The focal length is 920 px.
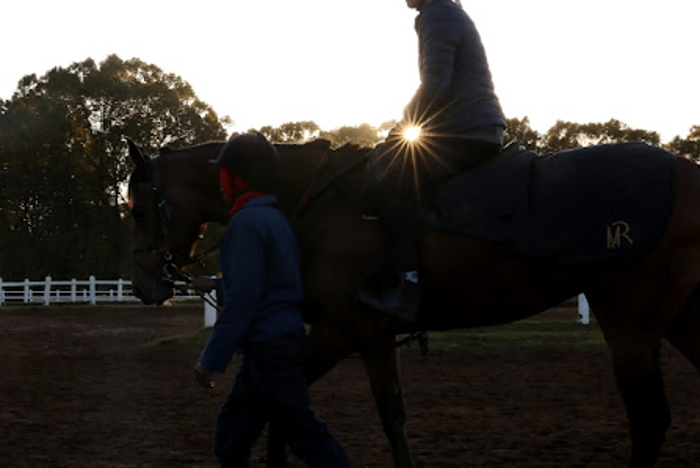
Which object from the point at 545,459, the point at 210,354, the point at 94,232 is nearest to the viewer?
the point at 210,354

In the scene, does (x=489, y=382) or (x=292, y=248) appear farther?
(x=489, y=382)

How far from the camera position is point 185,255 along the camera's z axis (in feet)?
19.1

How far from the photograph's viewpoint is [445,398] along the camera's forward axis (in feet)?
33.2

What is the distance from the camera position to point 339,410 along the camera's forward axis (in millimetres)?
9280

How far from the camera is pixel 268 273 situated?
4406 mm

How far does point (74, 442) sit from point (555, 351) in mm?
9674

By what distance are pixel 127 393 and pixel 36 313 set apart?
2076 centimetres

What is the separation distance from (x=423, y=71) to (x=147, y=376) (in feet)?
28.4

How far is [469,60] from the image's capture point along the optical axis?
16.5ft

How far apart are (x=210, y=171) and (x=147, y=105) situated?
142 ft

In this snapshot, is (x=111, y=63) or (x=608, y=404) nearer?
(x=608, y=404)

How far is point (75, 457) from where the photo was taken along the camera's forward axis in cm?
689

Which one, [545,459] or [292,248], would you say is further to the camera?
[545,459]

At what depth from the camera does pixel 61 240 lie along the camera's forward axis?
147 ft

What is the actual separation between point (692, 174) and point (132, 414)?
245 inches

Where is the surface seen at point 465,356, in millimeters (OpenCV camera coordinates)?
(1819, 1928, 14859)

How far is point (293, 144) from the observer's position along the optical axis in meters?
5.51

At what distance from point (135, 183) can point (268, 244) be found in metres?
1.71

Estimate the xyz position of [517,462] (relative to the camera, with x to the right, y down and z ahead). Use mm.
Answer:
(1181, 1620, 6720)

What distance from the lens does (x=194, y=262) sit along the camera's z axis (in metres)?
5.84

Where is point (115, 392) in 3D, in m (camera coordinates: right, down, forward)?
(-2.81, 1.89, 10.92)

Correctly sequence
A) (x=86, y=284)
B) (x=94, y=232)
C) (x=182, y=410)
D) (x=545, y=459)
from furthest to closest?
1. (x=94, y=232)
2. (x=86, y=284)
3. (x=182, y=410)
4. (x=545, y=459)
